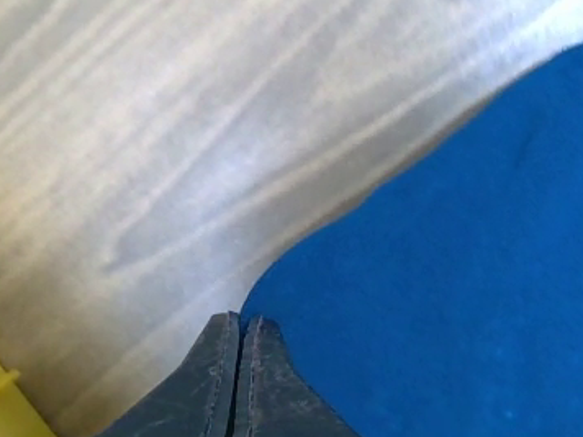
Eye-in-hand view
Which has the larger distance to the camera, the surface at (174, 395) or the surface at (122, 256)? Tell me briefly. The surface at (122, 256), I'd say.
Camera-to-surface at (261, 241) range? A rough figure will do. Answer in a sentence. I'd say 0.19 m.
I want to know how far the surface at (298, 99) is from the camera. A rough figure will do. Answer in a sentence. The surface at (298, 99) sits about 0.18 m away.
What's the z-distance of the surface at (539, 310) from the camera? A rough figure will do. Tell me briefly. Roughly 0.18 m from the viewpoint.
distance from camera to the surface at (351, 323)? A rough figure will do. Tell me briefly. Maybe 0.18 m.
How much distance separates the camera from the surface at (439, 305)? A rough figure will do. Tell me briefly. Roughly 0.18 m.
